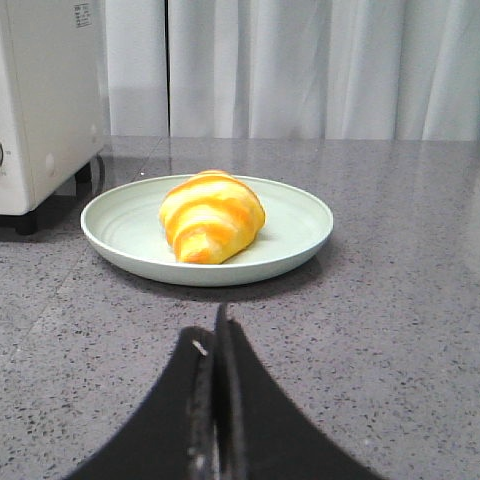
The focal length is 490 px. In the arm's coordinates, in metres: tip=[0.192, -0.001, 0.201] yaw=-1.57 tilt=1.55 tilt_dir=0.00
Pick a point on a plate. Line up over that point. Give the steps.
Plate: at (296, 235)
Where the gripper would land: below the picture
Gap right in the picture ≈ 0.068 m
Gap up in the picture ≈ 0.271 m
Picture right, in the arm's axes = (cos(yaw), sin(yaw)) = (cos(-1.57), sin(-1.57)) = (0.001, -1.000)
Picture up, in the arm's axes = (-sin(yaw), cos(yaw)) = (1.000, 0.001)
Move = gap right × picture right + gap up × picture up = 0.068 × (0.001, -1.000) + 0.271 × (1.000, 0.001) = (0.271, -0.068) m
New position = tip + move = (0.192, -0.001) + (0.271, -0.068) = (0.463, -0.069) m
Distance to move = √(0.271² + (-0.068)²) = 0.279 m
Lined up already (within 0.02 m)? 0.279 ≥ 0.02, so no
